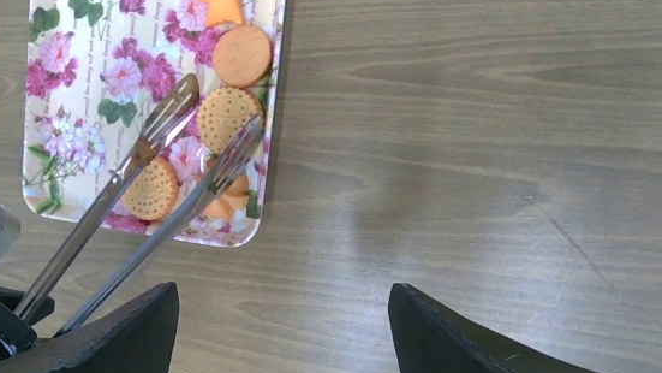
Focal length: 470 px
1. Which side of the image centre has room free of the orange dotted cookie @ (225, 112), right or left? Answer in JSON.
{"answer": "right"}
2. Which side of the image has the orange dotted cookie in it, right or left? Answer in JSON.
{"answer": "left"}
